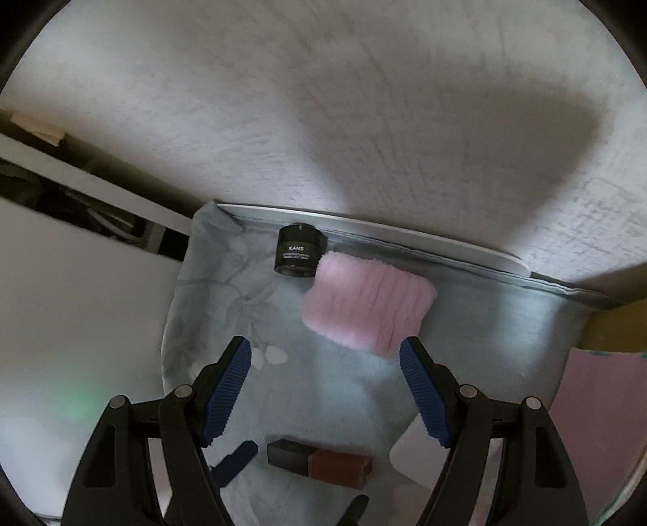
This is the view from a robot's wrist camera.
Give me the depth of the spot at pixel <298, 288>.
a. 7.9 inches b. 5.1 inches
=> a
Compared with the spot at pixel <387, 371>, is the spot at pixel <173, 276> closer to the camera?
a. Yes b. No
=> b
The spot at pixel <324, 404> from the spot at pixel <298, 288>, distance?
a. 1.7 inches b. 3.7 inches
=> b
Which lies at a shorter distance from the camera: the spot at pixel <403, 437> or the spot at pixel <324, 404>?
a. the spot at pixel <324, 404> b. the spot at pixel <403, 437>
=> b
